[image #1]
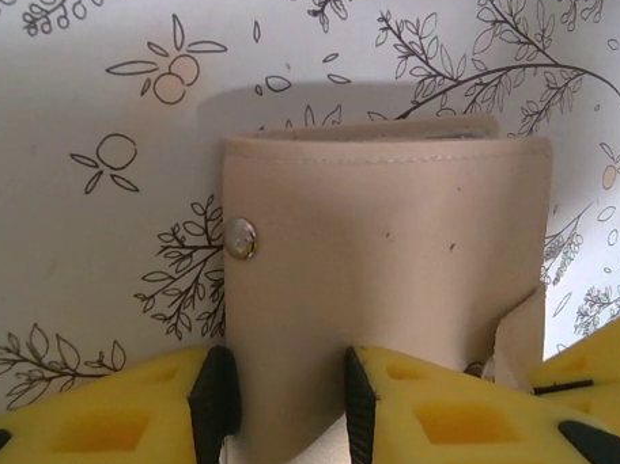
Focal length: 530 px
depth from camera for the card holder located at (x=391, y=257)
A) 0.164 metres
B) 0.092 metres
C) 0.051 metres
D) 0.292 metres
B)
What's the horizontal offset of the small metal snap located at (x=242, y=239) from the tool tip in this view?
left 0.007 metres
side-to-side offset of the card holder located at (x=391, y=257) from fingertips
right 0.019 metres
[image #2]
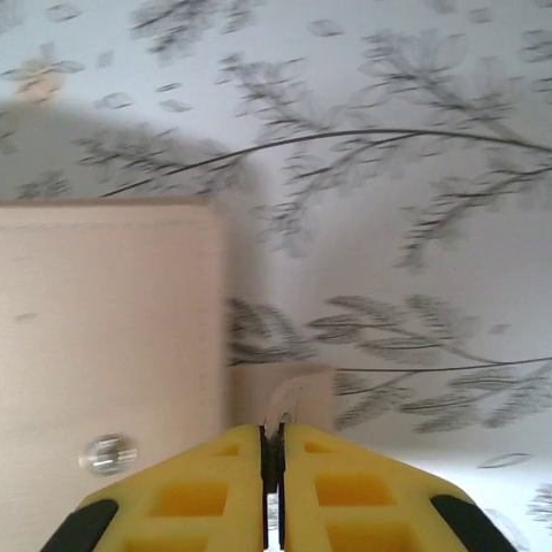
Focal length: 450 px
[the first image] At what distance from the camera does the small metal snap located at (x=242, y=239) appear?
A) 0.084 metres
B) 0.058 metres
A)
